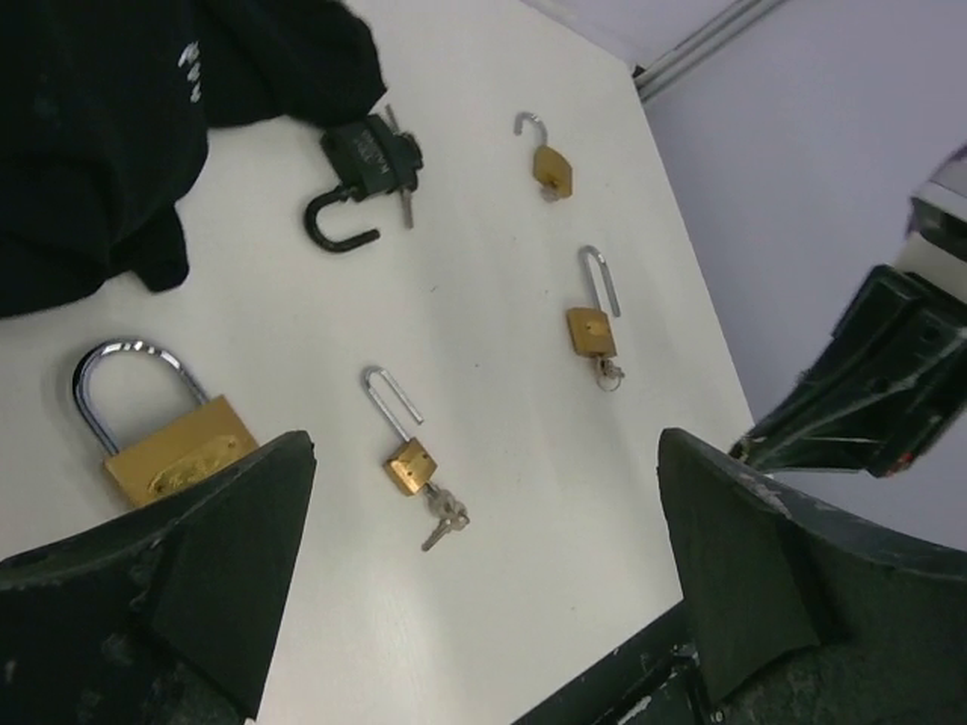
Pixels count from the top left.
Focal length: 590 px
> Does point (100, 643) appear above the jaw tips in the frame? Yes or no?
No.
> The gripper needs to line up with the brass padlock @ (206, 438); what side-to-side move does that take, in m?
From here, 0.139 m to the left.
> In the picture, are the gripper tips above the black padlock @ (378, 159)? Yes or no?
No.
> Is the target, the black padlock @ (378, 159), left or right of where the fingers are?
That's left.
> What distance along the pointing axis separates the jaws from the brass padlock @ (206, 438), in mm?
77 mm from the fingertips.
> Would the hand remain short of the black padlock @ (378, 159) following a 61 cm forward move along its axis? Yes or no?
no
